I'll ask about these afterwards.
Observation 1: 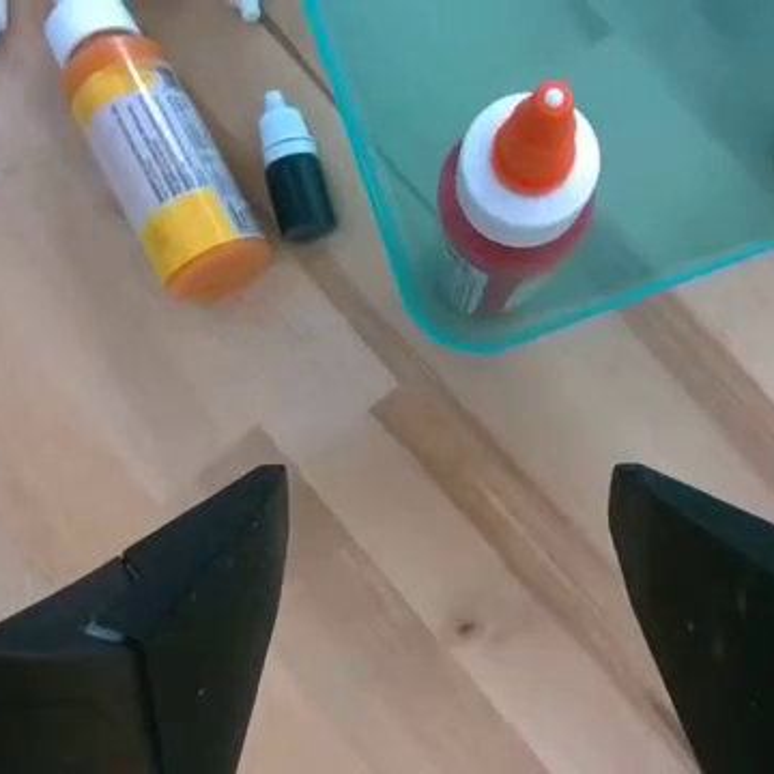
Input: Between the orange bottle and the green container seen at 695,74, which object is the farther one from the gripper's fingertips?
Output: green container
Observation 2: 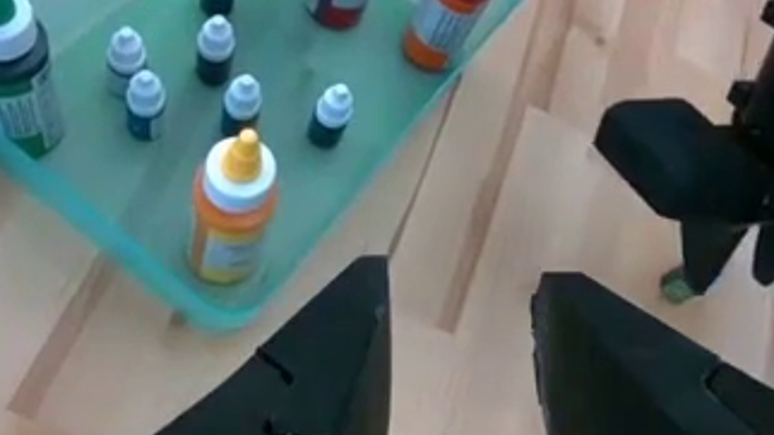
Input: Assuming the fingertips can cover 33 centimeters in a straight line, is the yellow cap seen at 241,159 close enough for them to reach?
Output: Yes
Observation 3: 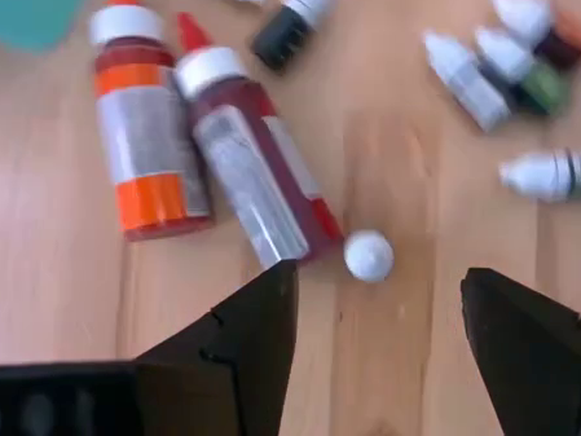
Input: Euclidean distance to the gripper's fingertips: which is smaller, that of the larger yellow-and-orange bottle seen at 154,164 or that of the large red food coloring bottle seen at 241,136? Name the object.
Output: large red food coloring bottle
